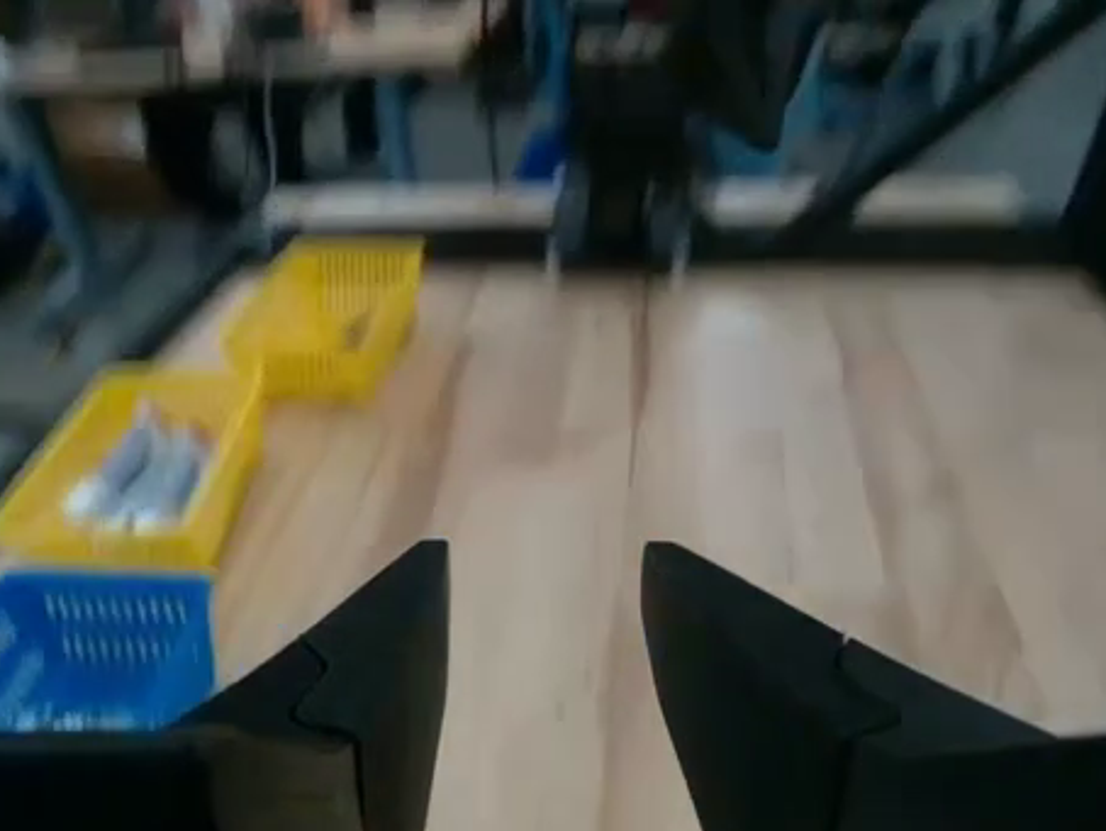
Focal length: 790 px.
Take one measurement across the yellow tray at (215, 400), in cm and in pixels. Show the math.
Real size: about 12.3 cm
Opposite edges: (29, 461), (250, 475)
Apparent size = sqrt((250 - 29)^2 + (475 - 461)^2) = 221 px
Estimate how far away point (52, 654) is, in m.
0.40
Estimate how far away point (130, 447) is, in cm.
48.9
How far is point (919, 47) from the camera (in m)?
0.45
